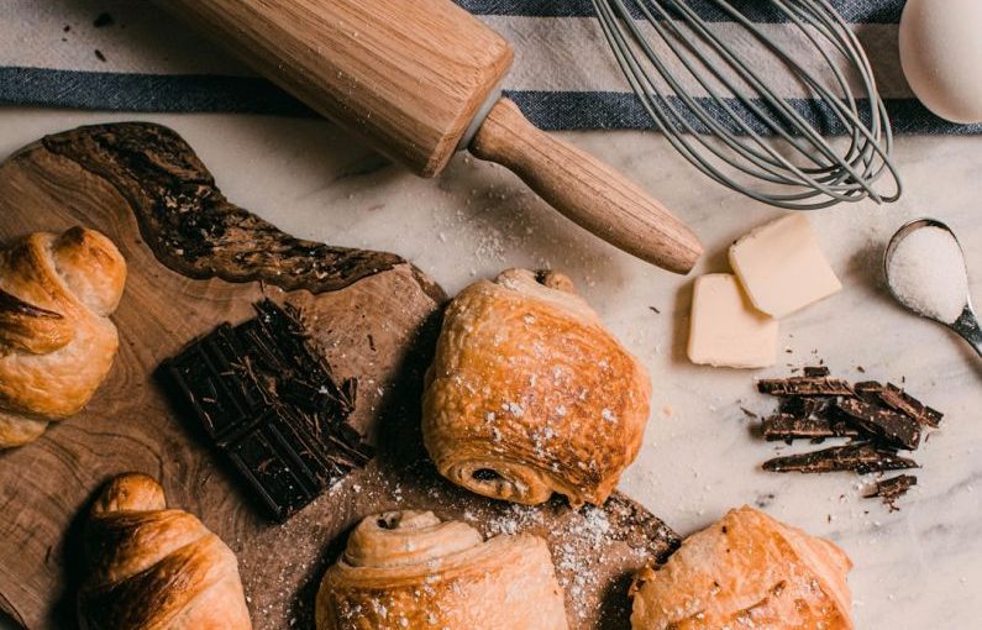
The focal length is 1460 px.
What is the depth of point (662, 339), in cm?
62.5
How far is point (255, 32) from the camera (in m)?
0.552
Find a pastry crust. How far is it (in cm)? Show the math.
Pixel: (531, 393)
Opposite edges: (467, 289), (600, 502)
Size in pixels = √((600 - 467)² + (502 - 289)²) = 251 px
Real size ≈ 9.7 cm
Distance from the camera = focal length · real size / size in pixels = 1460 · 9.7 / 251 = 56.4 cm
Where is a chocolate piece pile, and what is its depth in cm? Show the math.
Pixel: (272, 407)
Opposite edges: (215, 330), (329, 486)
Size in pixels = √((329 - 215)² + (486 - 330)²) = 193 px
Real size ≈ 7.5 cm
Distance from the camera = focal length · real size / size in pixels = 1460 · 7.5 / 193 = 56.7 cm
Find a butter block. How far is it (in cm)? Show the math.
Pixel: (783, 266)
Opposite edges: (740, 239), (830, 294)
Size in pixels = √((830 - 740)² + (294 - 239)²) = 105 px
Real size ≈ 4.4 cm
Distance from the camera = focal length · real size / size in pixels = 1460 · 4.4 / 105 = 61.2 cm
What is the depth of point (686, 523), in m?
0.619
